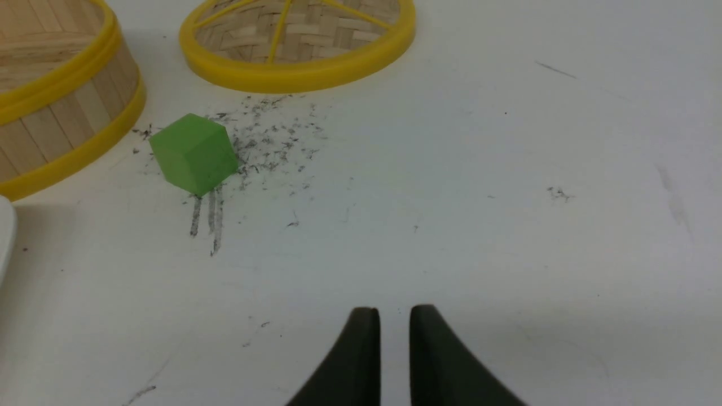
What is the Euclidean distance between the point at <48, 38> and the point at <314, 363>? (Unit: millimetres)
412 millimetres

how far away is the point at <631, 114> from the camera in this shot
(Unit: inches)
Looks like 14.4 inches.

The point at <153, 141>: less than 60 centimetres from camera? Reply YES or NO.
YES.

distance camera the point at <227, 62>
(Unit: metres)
0.423 metres.

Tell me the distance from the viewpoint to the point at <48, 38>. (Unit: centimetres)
The camera is 46.1 centimetres from the point at <48, 38>.

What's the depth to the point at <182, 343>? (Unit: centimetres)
The depth is 25.3 centimetres.

